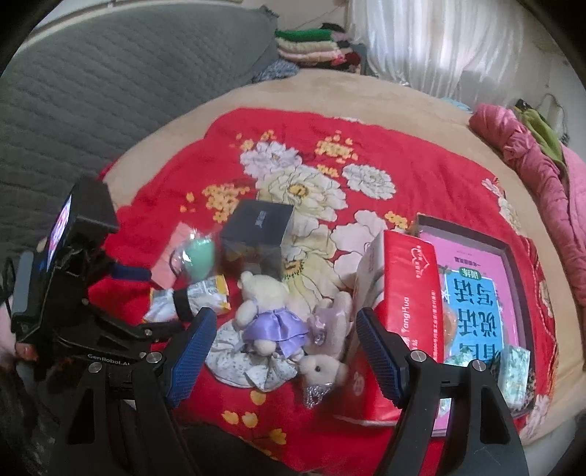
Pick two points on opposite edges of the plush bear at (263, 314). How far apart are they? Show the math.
Physical size ≈ 6.5 cm
Endpoints: (236, 311), (301, 319)
Size in pixels = √((301 − 236)² + (319 − 311)²) = 65 px
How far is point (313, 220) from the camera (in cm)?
33.6
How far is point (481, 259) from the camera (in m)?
0.285
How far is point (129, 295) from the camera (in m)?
0.259
